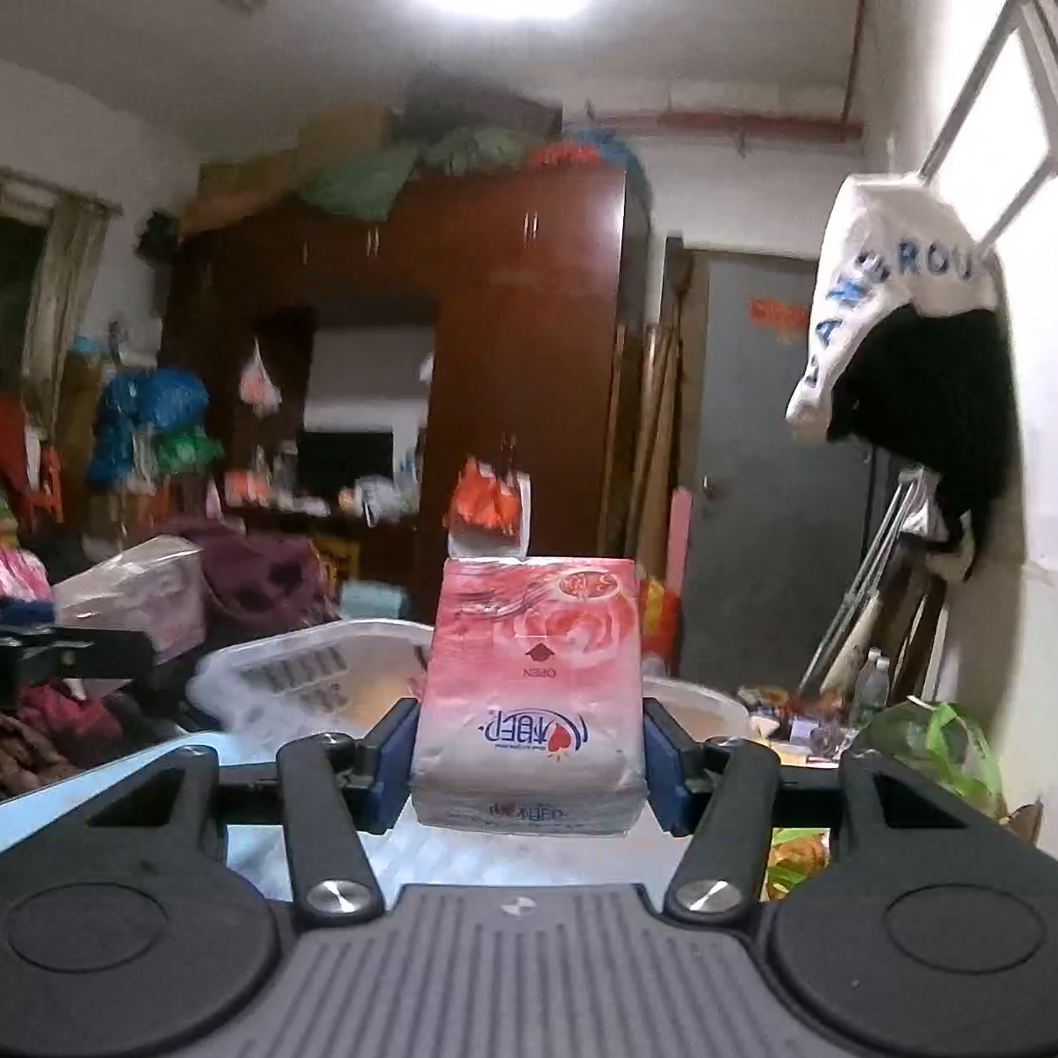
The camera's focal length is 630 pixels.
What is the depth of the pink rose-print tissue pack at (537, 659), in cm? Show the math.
Real size ~ 6.1 cm
Endpoints: (524, 834), (546, 556)
Apparent size = sqrt((546 - 524)**2 + (834 - 556)**2) = 279 px
Depth = focal length * real size / apparent size = 630 * 6.1 / 279 = 13.8 cm
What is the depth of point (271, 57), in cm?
236.8
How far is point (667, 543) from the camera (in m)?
2.73
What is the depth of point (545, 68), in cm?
248.3
